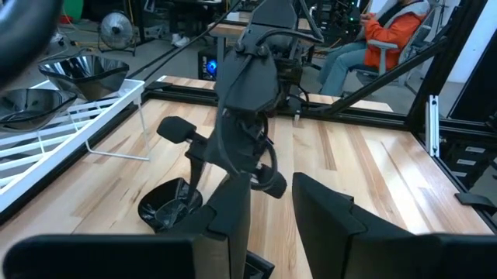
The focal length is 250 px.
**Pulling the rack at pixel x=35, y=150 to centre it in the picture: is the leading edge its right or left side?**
right

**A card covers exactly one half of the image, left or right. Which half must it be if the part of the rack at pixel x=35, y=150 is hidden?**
left

